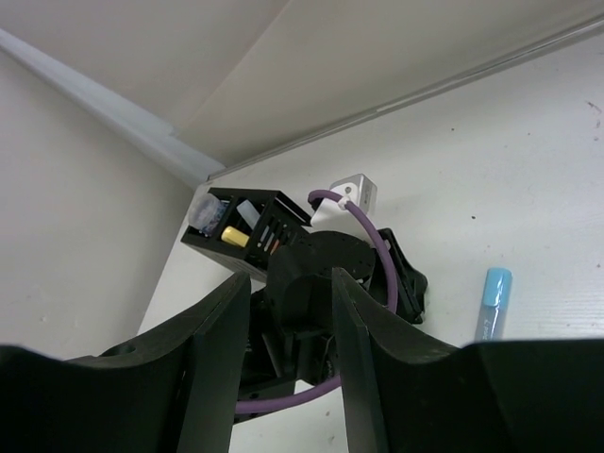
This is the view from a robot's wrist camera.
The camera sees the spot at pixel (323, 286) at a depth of 24 cm.
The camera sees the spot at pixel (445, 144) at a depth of 54 cm.
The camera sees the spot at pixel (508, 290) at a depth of 38 cm.
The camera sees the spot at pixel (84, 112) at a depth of 89 cm.
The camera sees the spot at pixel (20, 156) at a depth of 76 cm.
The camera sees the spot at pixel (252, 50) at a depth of 66 cm.
